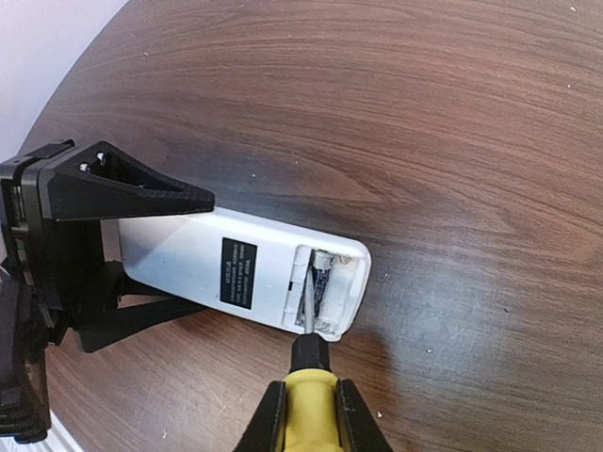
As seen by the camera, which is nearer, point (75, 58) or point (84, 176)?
point (84, 176)

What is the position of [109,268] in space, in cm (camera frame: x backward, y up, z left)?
(-16.7, -2.7, 11.9)

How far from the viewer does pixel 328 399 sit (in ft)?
0.26

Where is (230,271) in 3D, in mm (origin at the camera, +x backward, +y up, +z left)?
(-148, -23, 36)

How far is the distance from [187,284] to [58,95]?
53.0cm

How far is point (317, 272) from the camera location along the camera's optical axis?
147 mm

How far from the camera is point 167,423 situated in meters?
0.17

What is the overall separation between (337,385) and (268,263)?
0.07 metres

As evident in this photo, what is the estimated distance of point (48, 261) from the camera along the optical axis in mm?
109

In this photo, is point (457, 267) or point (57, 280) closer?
point (57, 280)

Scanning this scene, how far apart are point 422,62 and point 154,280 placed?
0.781ft

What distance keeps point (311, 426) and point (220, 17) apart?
40.7 centimetres

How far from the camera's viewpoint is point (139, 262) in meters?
0.15

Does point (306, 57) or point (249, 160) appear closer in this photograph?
point (249, 160)

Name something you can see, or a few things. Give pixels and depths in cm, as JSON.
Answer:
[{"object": "table", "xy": [423, 114], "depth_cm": 19.8}]

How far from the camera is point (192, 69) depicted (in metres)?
0.29

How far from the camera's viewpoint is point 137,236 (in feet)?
0.49

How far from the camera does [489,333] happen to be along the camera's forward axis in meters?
0.14
